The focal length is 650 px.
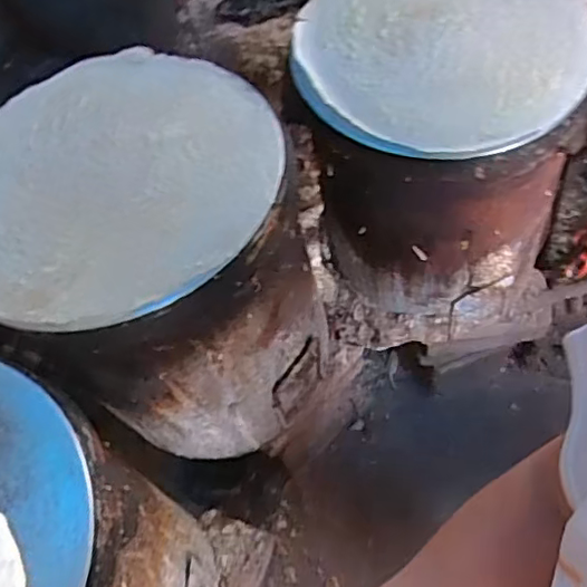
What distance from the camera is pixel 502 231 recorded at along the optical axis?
868 mm

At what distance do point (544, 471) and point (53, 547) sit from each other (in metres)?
0.38

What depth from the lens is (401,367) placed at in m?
1.42

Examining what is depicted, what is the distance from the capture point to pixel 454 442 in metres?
1.41

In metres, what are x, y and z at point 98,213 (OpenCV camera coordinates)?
(-0.197, -0.082, 0.695)

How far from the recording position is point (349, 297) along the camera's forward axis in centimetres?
110.7

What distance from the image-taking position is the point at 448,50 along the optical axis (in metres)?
0.79

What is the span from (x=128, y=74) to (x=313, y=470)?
89.1 centimetres

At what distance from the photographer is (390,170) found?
0.75 m

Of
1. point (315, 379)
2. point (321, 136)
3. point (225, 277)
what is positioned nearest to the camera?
point (225, 277)

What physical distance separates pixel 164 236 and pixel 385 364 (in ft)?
2.80

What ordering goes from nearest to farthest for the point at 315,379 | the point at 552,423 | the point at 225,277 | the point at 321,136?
the point at 225,277, the point at 321,136, the point at 315,379, the point at 552,423

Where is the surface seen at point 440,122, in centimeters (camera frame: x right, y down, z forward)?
(17.2, -20.0, 74.5)

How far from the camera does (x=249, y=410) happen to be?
94.3 centimetres

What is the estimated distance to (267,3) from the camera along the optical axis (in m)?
1.20

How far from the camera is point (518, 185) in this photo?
0.79m

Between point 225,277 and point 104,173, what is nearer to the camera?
point 225,277

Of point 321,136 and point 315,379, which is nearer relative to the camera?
point 321,136

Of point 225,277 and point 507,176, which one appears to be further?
point 507,176

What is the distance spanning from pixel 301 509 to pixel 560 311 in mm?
659

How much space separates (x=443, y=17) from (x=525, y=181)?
234 millimetres

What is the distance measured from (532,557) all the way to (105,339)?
43.0cm

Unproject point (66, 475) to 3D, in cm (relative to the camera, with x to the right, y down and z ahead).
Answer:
(-18.7, 15.2, 57.3)
